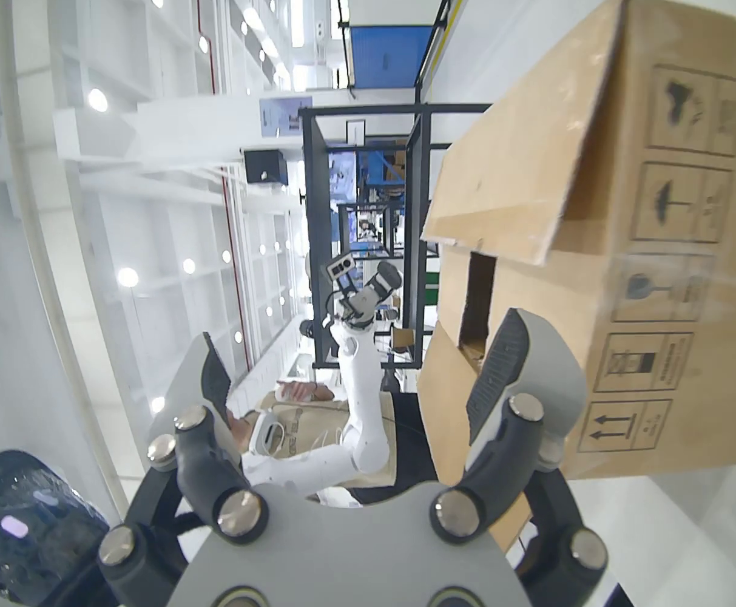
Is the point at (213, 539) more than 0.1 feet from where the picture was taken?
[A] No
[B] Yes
B
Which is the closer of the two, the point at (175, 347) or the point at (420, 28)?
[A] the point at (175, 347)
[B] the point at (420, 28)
B
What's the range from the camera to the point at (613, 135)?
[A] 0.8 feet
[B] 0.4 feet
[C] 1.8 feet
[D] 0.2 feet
B
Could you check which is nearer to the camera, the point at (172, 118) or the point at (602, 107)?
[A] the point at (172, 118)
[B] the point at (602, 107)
B
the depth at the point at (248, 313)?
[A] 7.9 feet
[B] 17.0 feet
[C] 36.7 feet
B
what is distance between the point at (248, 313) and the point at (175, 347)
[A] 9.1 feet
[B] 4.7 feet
B
